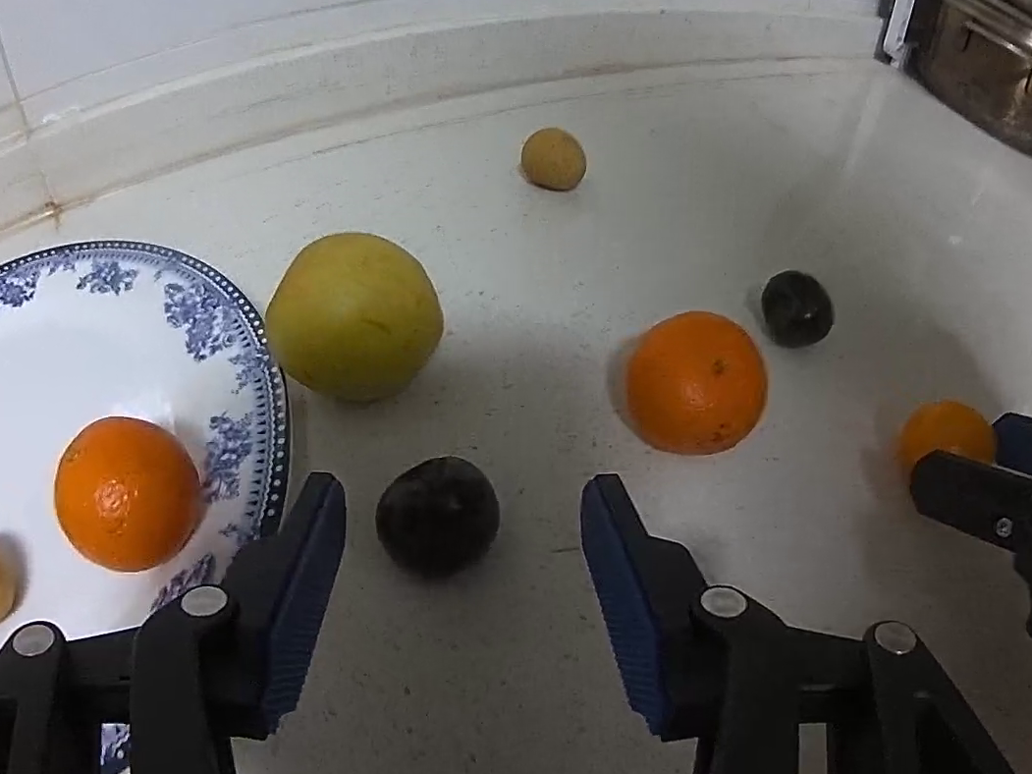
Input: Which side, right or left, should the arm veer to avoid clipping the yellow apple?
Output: right
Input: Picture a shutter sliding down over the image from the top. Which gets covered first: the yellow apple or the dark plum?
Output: the yellow apple
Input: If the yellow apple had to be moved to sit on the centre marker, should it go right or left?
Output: right
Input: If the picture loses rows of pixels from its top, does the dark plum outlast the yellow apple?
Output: yes
